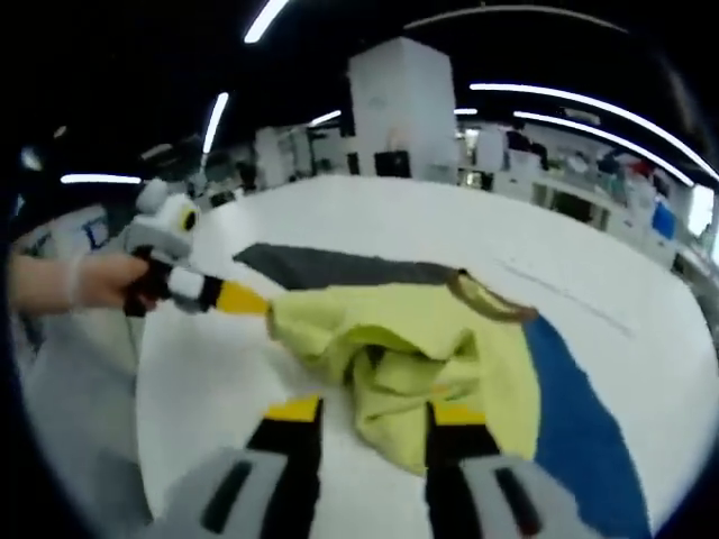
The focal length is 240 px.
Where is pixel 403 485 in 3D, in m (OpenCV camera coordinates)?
(0.025, 0.140, 0.125)

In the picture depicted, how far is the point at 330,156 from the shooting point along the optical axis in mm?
4865

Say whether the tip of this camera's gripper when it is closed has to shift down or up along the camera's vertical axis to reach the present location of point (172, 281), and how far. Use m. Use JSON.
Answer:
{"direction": "up", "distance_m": 0.063}

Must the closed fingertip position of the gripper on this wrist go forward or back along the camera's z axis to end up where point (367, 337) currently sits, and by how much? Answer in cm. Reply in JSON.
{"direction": "forward", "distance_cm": 3.8}

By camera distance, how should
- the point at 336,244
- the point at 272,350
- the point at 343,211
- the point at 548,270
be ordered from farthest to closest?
the point at 343,211 > the point at 336,244 > the point at 548,270 > the point at 272,350

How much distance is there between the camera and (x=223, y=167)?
4011 millimetres

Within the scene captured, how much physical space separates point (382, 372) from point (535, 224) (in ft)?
2.181

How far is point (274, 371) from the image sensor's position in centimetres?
22.2

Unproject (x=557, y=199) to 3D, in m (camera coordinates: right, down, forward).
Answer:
(2.352, -1.137, 2.084)

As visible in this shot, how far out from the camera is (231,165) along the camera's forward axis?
4.121 metres

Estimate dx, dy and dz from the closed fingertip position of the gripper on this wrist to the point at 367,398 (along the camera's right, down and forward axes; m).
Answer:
(-0.012, 0.023, 0.030)

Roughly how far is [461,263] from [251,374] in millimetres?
352

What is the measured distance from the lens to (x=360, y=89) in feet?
7.513

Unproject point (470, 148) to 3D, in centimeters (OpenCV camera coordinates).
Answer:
(106.5, -149.9, 200.6)

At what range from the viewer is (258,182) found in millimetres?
4652

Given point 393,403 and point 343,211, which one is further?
point 343,211

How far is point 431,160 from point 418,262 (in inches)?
108.37

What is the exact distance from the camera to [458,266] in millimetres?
368

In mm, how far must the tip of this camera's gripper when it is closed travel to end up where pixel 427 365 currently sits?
52

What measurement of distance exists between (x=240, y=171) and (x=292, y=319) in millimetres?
5647

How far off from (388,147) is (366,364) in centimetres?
294.5

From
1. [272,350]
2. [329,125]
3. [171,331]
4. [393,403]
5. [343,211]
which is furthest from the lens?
[329,125]

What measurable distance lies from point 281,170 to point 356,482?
19.860 ft

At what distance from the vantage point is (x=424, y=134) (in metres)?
2.313

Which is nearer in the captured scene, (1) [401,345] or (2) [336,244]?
(1) [401,345]

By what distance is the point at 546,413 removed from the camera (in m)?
0.143

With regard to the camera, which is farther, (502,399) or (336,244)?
(336,244)
